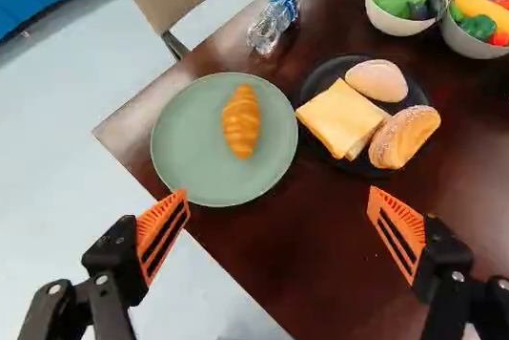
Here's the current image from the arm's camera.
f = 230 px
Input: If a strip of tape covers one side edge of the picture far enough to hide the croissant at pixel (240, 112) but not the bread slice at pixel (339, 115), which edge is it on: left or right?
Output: left
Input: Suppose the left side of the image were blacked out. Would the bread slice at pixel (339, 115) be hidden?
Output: no
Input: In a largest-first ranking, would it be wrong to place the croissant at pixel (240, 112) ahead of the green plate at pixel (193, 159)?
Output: yes
